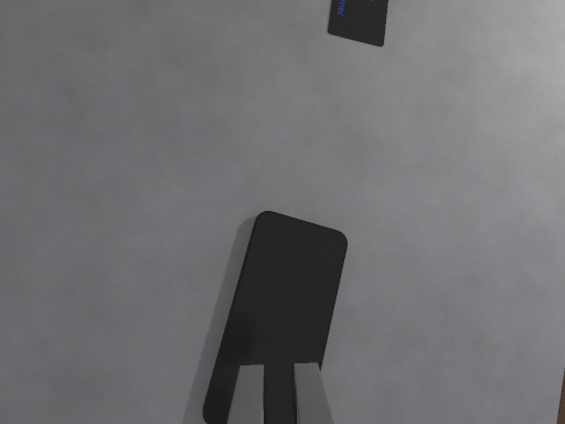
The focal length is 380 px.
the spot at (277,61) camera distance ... 326 millimetres
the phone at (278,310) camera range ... 278 millimetres
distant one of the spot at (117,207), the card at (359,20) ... the card at (359,20)
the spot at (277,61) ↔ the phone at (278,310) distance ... 210 millimetres
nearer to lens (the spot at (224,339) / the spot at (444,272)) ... the spot at (224,339)
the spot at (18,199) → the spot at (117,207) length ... 68 millimetres
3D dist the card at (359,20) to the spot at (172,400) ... 352 millimetres
